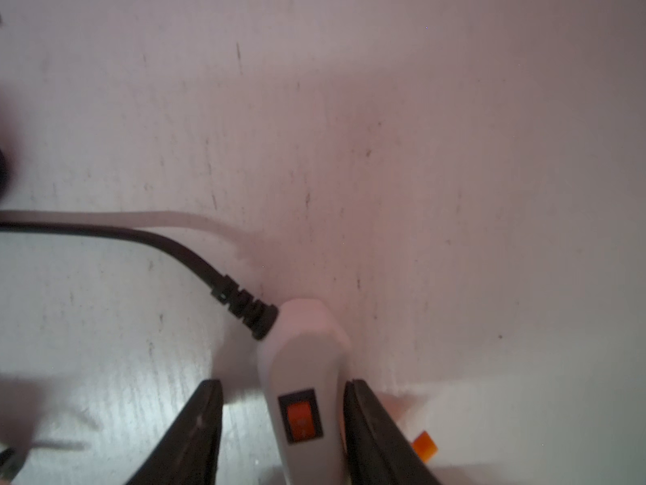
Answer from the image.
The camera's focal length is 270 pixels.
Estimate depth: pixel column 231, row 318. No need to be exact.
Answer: I'd estimate 95 millimeters.
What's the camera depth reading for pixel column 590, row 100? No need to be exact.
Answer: 106 millimeters.
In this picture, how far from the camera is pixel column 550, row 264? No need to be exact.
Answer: That's 114 millimeters.
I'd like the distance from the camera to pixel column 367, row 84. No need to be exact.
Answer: Approximately 92 millimeters.
